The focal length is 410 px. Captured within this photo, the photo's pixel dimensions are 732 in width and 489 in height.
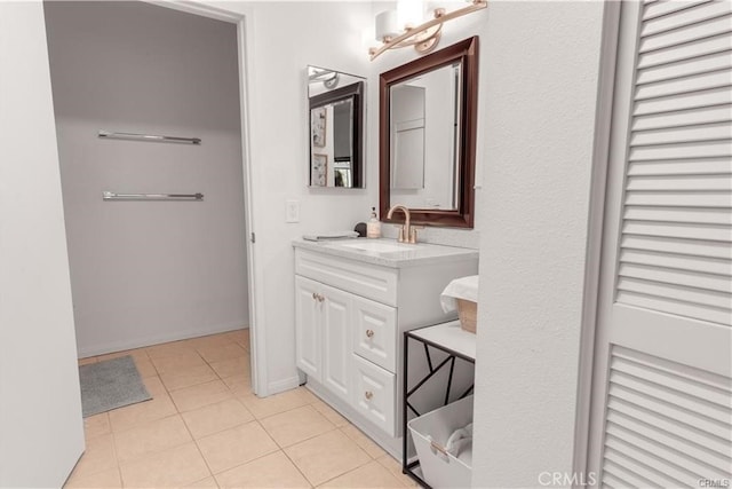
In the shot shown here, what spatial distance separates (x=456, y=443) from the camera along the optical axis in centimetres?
149

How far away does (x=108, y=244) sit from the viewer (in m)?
2.80

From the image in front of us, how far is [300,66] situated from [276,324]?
55.3 inches

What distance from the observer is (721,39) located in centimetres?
53

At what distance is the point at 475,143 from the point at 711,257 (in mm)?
1385

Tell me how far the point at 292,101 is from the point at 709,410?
2.09 m

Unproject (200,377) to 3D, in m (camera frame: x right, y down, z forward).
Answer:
(-1.02, 0.81, 2.50)

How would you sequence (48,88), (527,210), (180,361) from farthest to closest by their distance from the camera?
1. (180,361)
2. (48,88)
3. (527,210)

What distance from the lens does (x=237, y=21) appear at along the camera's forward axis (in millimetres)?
2008

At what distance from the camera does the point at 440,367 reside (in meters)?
1.65

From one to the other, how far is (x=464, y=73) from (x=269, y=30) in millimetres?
1011

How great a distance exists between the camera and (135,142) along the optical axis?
111 inches

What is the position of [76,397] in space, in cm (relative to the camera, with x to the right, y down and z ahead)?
(-118, 62, 165)

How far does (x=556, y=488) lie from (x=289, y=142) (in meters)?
1.92

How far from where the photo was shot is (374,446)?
5.96 ft

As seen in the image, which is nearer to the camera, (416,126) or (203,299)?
(416,126)

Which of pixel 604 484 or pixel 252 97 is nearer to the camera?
pixel 604 484

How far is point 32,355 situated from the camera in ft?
4.45

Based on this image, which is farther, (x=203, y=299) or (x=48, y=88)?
(x=203, y=299)

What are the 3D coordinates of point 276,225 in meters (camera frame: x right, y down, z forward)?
(-0.48, -0.10, 2.19)

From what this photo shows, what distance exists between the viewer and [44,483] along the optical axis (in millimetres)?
1394

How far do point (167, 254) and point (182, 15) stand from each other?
171 cm

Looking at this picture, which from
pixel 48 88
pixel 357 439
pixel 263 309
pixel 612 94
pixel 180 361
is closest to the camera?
pixel 612 94
